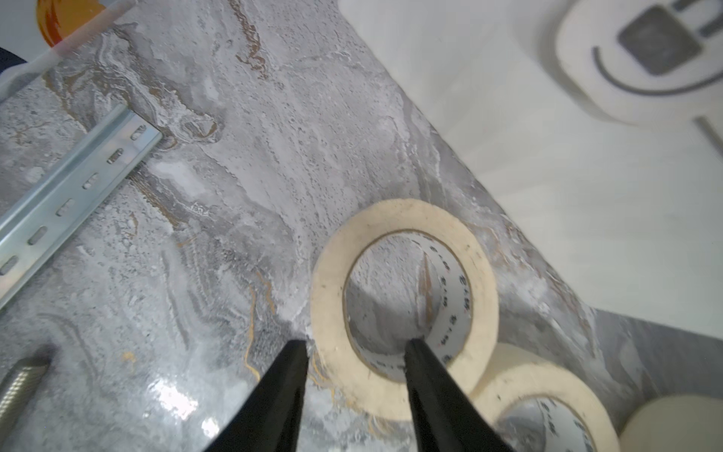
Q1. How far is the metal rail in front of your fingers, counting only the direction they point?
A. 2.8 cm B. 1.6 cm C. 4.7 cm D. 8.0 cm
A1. D

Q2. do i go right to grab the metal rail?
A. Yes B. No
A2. B

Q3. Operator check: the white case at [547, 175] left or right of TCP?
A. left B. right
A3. B

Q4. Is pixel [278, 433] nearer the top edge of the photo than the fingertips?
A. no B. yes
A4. A

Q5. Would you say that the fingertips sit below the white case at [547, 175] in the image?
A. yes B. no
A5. A

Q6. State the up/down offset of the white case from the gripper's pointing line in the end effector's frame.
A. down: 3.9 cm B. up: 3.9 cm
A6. B

